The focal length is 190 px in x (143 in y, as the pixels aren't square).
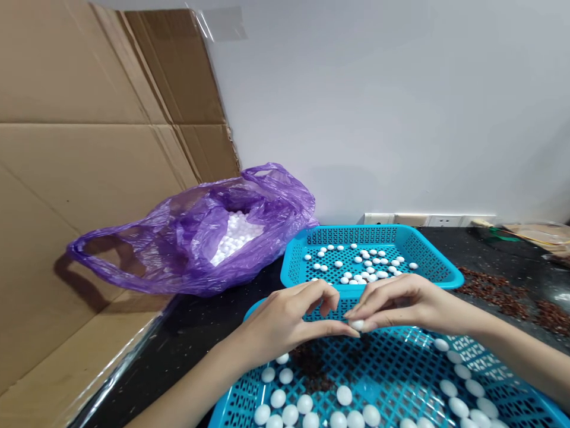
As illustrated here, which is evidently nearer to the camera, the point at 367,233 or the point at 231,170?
the point at 367,233

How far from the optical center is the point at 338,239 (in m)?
0.443

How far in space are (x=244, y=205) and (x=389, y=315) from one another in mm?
452

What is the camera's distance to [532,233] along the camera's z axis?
37.9 cm

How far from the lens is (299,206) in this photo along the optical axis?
357 millimetres

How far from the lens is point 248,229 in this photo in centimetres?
47.9

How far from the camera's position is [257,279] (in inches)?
15.06

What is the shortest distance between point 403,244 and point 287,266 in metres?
0.276

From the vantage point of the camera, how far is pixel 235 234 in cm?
47.4

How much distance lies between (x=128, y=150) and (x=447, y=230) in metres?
0.805

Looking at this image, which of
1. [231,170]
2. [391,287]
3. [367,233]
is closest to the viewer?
[391,287]

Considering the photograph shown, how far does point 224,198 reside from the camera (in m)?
0.496

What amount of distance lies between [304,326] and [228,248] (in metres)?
0.288

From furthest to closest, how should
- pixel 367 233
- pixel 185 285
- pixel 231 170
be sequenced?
pixel 231 170 → pixel 367 233 → pixel 185 285

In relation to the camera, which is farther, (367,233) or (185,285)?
(367,233)

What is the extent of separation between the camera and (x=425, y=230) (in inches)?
18.80

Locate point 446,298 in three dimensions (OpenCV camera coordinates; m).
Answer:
(0.159, 0.111, 0.166)

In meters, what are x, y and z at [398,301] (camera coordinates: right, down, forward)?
(0.126, 0.130, 0.195)

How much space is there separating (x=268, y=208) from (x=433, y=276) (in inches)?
15.15

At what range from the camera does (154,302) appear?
363 mm

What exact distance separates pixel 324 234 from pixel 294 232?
0.140 metres

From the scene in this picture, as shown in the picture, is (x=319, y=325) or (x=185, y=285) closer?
(x=319, y=325)

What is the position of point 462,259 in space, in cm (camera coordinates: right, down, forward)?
(38.0, 13.0, 35.7)
